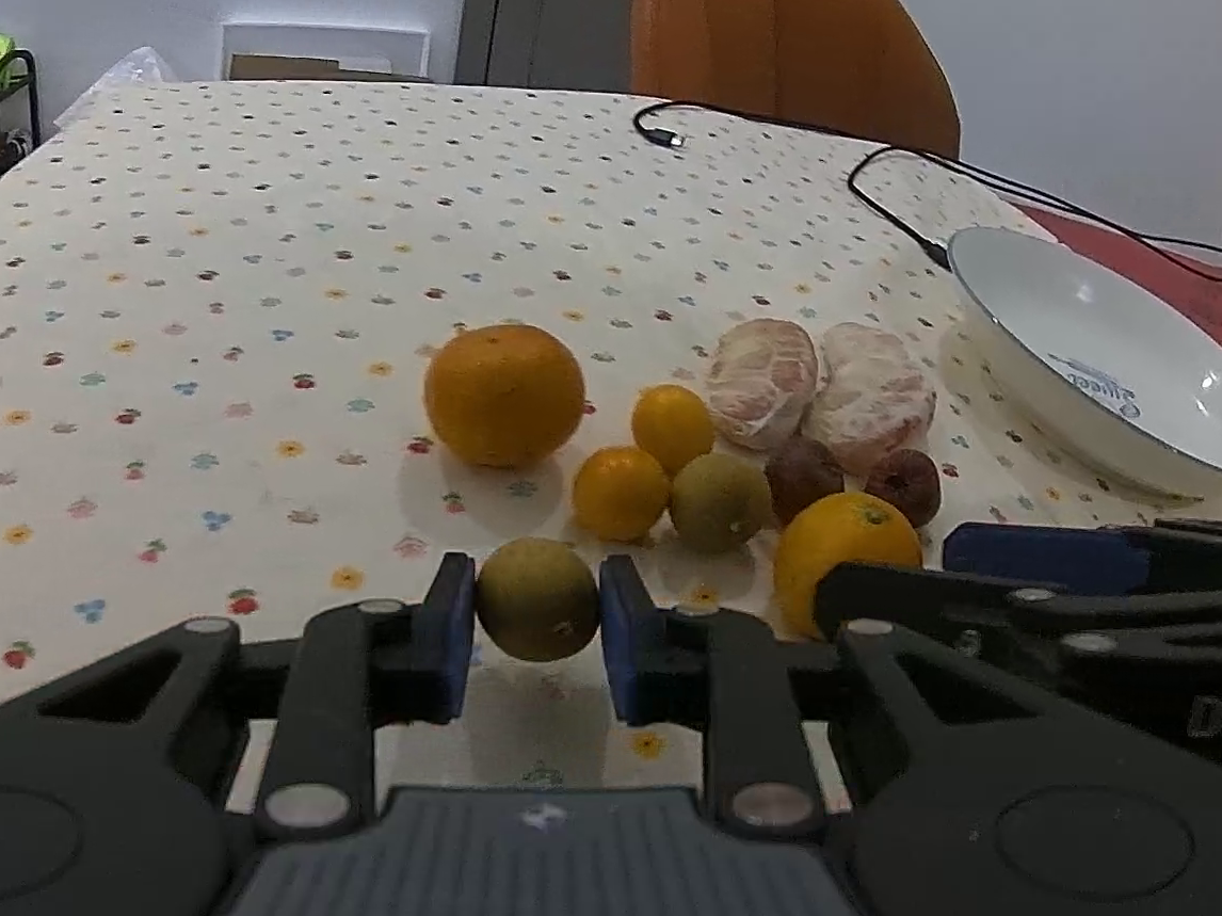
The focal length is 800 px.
Prompt: Filling the blank in 'the dark brown fruit located at (909,480) is to the ___ of the big orange located at (505,392)', which word makes it false, right or left?
Response: Left.

Prompt: In image pixels, stepping by dx = x of the big orange located at (505,392) minus x of the dark brown fruit located at (909,480) moves you which way, right or left?
Response: Left.

Prompt: To tow the white plate located at (1086,350) further from the centre of the photo, which side of it should the rope be tied to, left or right?
Response: Right.

Prompt: Scrolling through this picture from its upper end, which of the smaller brownish-green fruit located at (535,595) or the big orange located at (505,392) do you come across first?
Response: The big orange.

